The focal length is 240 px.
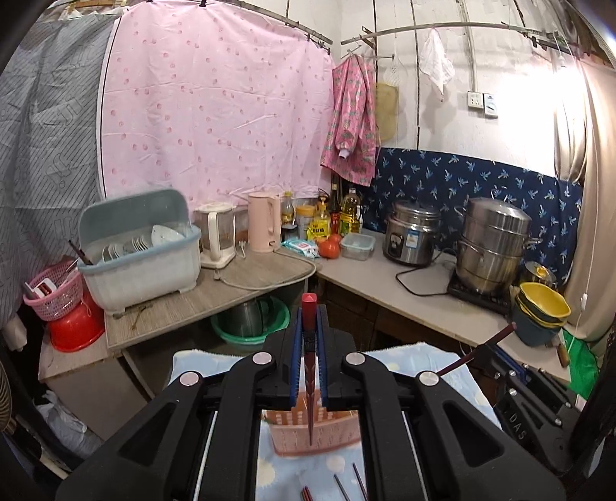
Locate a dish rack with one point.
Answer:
(142,250)

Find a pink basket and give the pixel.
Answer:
[55,296]

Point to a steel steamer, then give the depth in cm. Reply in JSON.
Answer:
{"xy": [494, 247], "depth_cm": 61.2}

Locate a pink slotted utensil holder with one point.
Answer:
(316, 434)

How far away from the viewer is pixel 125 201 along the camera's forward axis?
56.6 centimetres

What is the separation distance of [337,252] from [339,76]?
1.02m

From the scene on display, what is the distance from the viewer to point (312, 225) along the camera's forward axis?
1144 mm

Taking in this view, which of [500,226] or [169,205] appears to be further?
[169,205]

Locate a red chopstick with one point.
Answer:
[309, 309]

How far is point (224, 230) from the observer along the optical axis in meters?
0.86

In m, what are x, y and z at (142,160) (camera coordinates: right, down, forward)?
(-0.588, -0.320, 0.653)

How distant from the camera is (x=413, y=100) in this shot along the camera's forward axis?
3.510ft

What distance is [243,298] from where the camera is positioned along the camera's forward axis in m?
0.70

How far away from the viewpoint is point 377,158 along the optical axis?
1.25 meters

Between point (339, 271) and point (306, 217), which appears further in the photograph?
point (306, 217)

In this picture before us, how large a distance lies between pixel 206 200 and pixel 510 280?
1.23 meters

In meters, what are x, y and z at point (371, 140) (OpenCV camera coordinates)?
(0.344, -0.594, 1.160)

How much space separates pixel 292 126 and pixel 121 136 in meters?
0.81

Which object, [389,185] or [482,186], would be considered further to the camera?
[389,185]

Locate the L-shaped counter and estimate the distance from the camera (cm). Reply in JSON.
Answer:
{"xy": [386, 278], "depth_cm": 90.6}

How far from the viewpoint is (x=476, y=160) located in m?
0.86

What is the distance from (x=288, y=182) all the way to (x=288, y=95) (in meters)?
0.46

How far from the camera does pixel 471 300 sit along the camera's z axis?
0.70 metres
